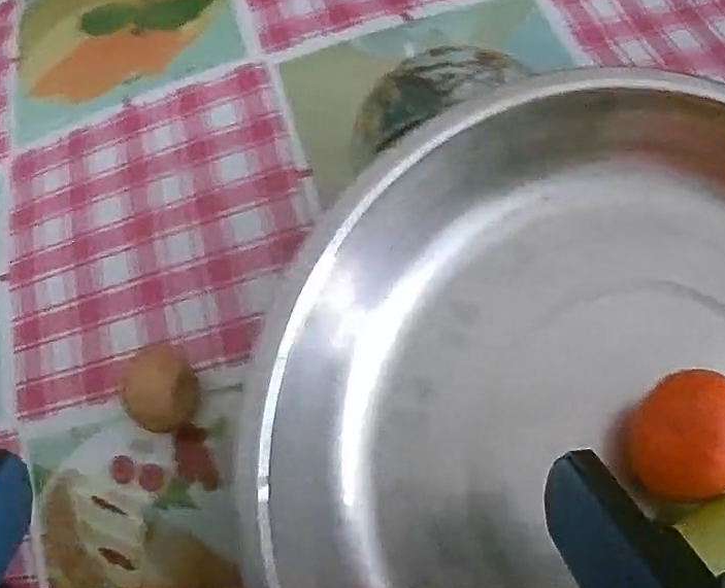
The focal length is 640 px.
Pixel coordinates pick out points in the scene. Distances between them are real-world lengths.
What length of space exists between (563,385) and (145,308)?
142 millimetres

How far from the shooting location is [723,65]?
0.222 meters

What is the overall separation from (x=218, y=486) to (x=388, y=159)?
11.3cm

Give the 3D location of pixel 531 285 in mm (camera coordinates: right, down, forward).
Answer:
(55, -2, 199)

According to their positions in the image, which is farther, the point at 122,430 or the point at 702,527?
the point at 122,430

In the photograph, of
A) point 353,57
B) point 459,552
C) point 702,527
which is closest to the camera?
point 702,527

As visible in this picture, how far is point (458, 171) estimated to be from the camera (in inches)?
7.57

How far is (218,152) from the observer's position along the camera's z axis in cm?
23.4

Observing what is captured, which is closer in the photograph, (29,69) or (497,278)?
(497,278)

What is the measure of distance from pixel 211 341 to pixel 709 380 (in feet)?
0.506

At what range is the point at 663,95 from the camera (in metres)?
0.185

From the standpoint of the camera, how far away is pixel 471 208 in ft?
0.658

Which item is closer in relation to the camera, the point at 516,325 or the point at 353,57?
the point at 516,325

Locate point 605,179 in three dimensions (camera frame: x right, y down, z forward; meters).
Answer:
(0.083, -0.038, 0.202)

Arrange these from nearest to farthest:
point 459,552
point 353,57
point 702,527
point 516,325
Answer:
point 702,527 → point 459,552 → point 516,325 → point 353,57

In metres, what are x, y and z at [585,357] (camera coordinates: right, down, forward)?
(0.070, 0.020, 0.189)

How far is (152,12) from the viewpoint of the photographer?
0.267 m

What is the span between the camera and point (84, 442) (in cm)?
19.7

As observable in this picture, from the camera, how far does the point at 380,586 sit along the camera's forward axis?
16.9 cm

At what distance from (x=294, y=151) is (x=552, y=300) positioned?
0.107 meters

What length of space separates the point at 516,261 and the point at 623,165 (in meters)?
0.051

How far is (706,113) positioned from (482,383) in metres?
0.118

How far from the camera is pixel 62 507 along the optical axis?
19.0 centimetres
